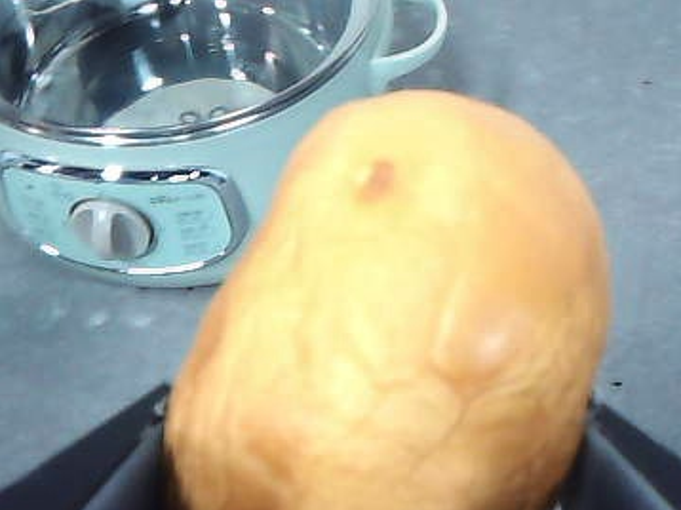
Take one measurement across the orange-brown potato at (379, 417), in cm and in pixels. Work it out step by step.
Real span ≈ 4.6 cm
Opposite edges: (198, 339), (552, 492)
Span in pixels = √((552 - 198)² + (492 - 339)²) = 386 px
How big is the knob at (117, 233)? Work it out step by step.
Real span ≈ 3.8 cm
Opposite edges: (73, 211), (146, 248)
Span in pixels = √((146 - 73)² + (248 - 211)²) = 82 px
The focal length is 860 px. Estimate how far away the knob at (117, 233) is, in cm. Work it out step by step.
Distance = focal length · real span / span in pixels = 860 · 3.8 / 82 = 39.9 cm
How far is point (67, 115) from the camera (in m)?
0.526
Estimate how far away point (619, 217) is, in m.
0.528
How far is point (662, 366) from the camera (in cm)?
46.7
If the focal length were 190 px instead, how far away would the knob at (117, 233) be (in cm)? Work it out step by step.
Distance = focal length · real span / span in pixels = 190 · 3.8 / 82 = 8.8 cm
